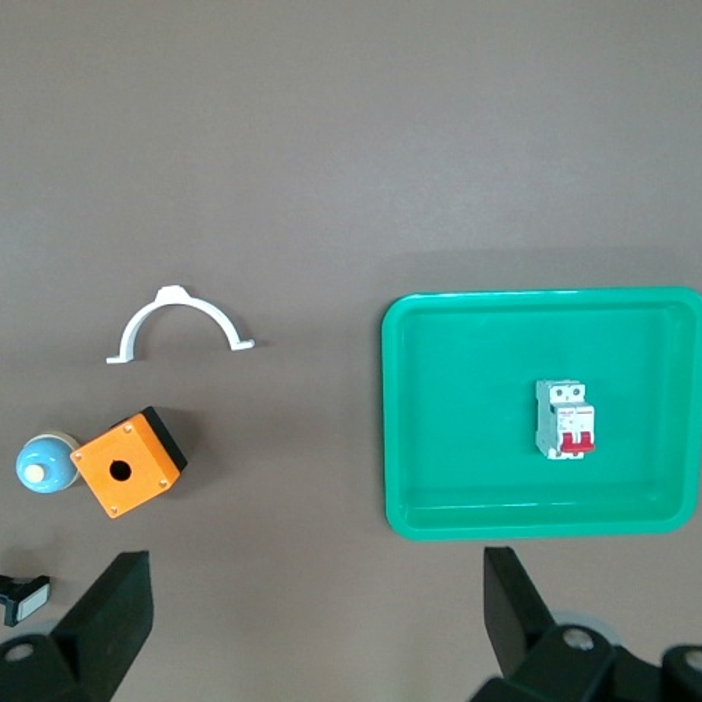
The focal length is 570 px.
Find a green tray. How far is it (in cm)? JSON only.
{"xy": [411, 440], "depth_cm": 61.6}
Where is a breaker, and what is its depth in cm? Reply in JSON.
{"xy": [565, 419], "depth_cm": 54.6}
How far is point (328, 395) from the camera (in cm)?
60.7
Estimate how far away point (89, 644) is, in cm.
11.5
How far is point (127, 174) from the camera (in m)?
0.567
